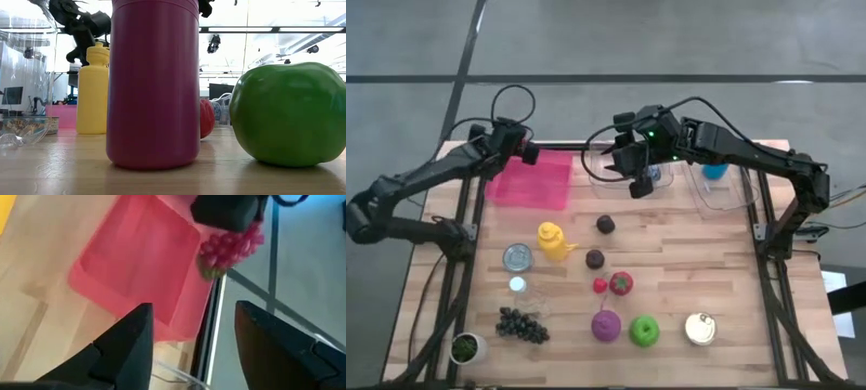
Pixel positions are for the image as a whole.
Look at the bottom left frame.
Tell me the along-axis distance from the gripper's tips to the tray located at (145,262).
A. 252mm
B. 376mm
B.
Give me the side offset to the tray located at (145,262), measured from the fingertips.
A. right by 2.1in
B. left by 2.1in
B.
